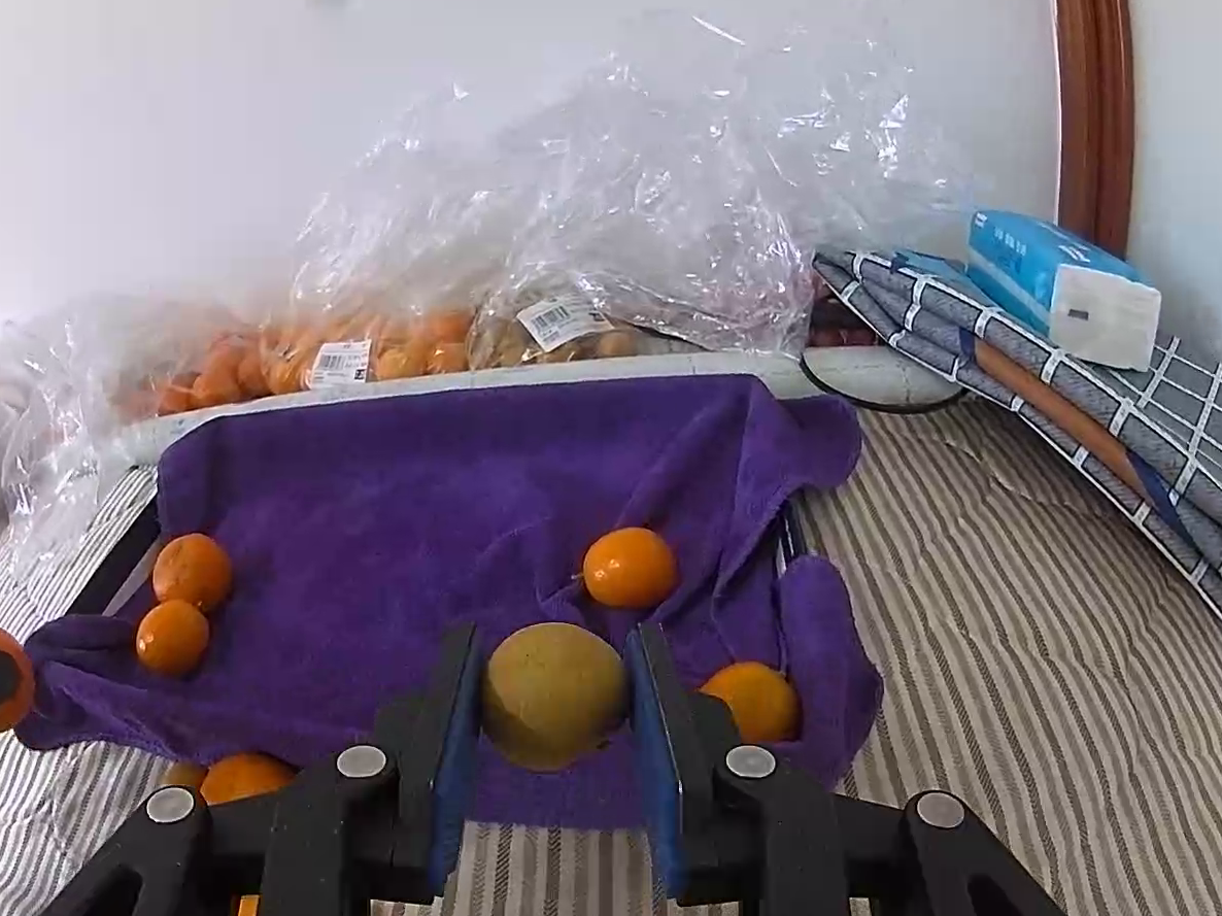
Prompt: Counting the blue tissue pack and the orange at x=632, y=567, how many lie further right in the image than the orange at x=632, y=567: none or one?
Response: One.

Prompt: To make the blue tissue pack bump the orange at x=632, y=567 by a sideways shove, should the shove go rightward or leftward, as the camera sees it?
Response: Leftward.

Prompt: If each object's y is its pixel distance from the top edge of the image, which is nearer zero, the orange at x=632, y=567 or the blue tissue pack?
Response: The blue tissue pack.

